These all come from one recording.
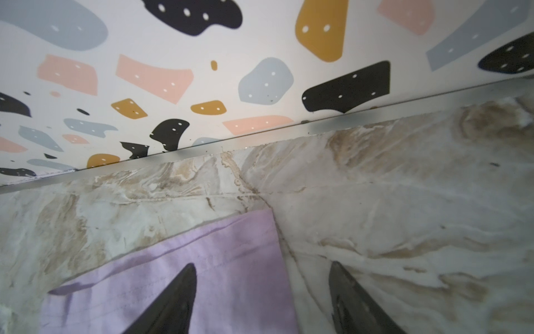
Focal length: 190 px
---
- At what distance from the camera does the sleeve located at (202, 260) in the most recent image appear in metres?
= 0.122
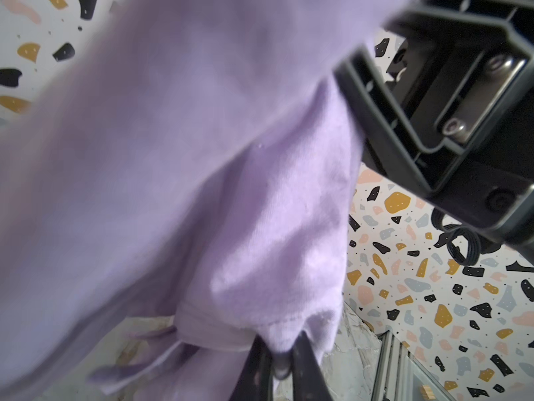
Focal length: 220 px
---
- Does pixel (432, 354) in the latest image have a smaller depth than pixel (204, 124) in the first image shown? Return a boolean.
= false
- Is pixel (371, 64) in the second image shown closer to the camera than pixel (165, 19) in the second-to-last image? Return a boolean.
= true
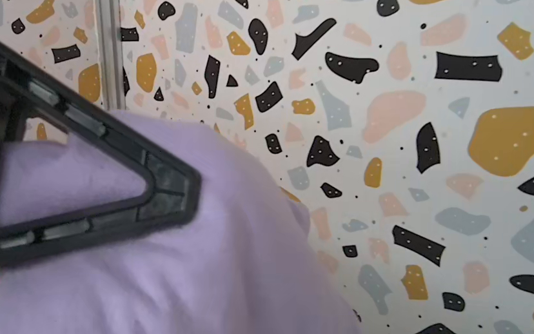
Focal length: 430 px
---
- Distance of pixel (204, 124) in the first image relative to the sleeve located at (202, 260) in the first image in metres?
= 0.100
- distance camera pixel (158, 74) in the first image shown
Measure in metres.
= 0.118
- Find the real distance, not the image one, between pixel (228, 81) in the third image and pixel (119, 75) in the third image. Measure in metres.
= 0.244
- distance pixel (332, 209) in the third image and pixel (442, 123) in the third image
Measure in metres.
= 0.160
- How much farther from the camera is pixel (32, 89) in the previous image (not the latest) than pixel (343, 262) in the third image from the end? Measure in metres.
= 0.271
